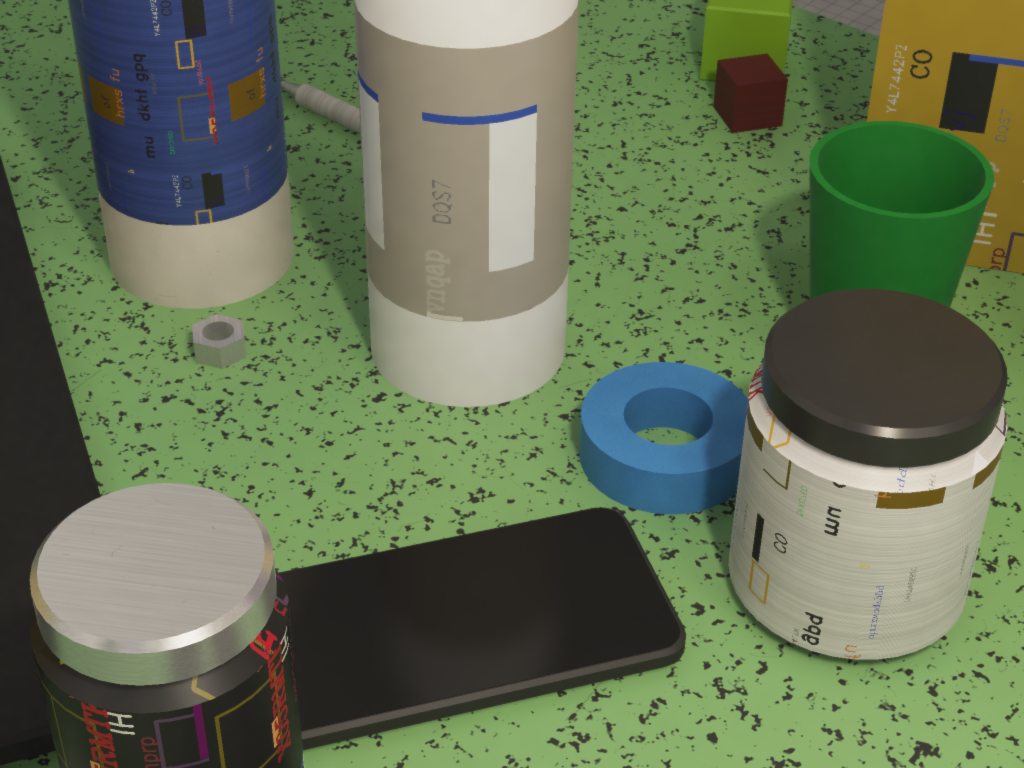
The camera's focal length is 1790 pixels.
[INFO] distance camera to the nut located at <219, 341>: 68.5cm
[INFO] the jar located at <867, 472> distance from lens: 52.4cm
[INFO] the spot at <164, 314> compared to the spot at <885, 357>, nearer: the spot at <885, 357>
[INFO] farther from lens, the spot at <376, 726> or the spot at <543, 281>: the spot at <543, 281>
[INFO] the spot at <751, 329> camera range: 71.1cm
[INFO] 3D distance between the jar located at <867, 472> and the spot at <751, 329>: 19.4cm
